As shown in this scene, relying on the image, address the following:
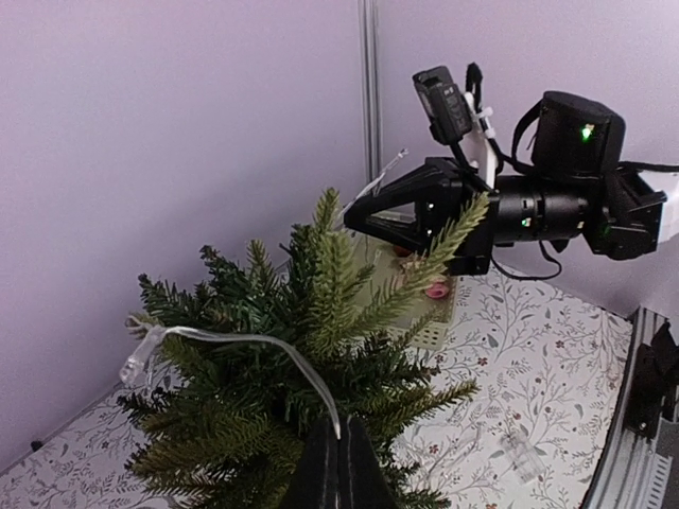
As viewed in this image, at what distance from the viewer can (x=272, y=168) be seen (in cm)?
69.6

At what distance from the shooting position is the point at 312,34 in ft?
2.06

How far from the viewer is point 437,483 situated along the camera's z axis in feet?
1.34

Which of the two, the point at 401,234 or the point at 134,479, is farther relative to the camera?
the point at 134,479

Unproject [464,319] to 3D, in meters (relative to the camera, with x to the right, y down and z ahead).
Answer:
(0.237, 0.130, 0.635)

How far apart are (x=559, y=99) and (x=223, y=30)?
0.50m

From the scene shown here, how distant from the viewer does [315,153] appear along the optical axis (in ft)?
2.53

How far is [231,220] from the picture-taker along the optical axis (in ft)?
2.19

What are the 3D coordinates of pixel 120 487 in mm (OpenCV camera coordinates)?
(-331, 365, 403)

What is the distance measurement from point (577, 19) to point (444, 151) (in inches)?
16.51

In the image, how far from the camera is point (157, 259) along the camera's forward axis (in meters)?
0.57

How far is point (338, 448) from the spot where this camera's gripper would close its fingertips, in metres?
0.02

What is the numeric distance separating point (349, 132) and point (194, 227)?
1.414 feet

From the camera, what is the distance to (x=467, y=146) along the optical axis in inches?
9.71

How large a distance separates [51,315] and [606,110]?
724 millimetres

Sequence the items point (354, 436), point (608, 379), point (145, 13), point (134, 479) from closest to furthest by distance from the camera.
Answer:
point (354, 436)
point (145, 13)
point (134, 479)
point (608, 379)

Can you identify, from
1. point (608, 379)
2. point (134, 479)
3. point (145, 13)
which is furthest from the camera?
point (608, 379)

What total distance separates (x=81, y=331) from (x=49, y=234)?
0.587 feet

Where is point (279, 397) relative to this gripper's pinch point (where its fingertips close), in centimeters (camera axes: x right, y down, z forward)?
(-3.2, 3.0, 9.4)

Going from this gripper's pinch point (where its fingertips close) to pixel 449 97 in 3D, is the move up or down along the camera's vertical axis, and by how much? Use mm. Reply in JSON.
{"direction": "up", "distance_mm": 153}

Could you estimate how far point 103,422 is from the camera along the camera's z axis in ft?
1.61

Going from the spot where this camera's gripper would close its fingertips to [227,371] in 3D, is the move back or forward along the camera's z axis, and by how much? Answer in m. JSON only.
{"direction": "forward", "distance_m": 0.087}

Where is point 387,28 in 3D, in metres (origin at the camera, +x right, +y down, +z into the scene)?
(0.114, -0.493, 0.698)

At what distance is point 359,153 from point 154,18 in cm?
59.0

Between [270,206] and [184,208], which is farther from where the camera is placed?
[270,206]

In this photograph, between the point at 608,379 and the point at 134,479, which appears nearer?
the point at 134,479

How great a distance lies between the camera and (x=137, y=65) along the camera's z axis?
0.41 meters
